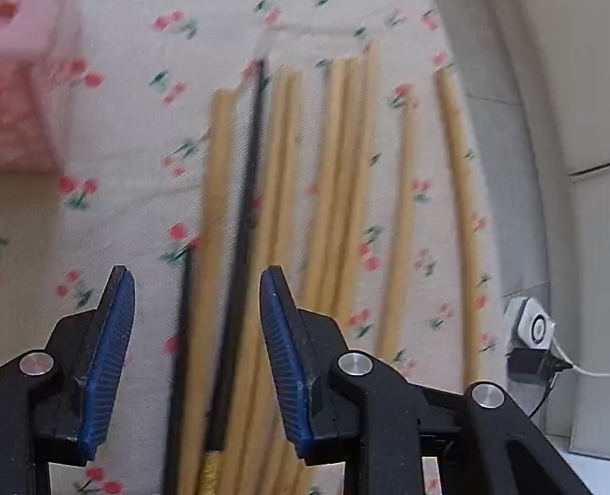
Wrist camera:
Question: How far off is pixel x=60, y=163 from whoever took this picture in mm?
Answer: Estimated at 131mm.

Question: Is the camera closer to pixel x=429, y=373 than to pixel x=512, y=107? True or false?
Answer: True.

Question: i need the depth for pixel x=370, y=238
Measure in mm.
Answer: 195mm from the camera.

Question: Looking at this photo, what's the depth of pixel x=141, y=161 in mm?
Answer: Approximately 152mm.

